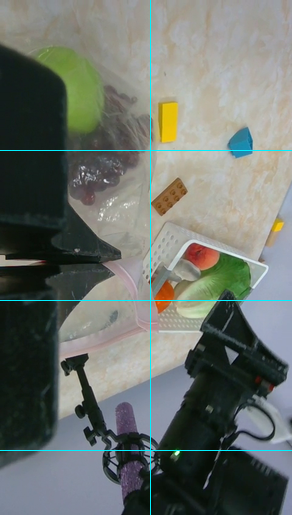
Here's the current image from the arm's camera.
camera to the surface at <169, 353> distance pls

802 mm

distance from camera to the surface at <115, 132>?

320 mm

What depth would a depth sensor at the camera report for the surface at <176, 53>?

331 mm

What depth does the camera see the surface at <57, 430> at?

752 mm

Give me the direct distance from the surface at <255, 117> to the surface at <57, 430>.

909 mm

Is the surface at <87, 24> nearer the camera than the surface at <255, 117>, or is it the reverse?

the surface at <87, 24>

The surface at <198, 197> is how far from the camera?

490 mm

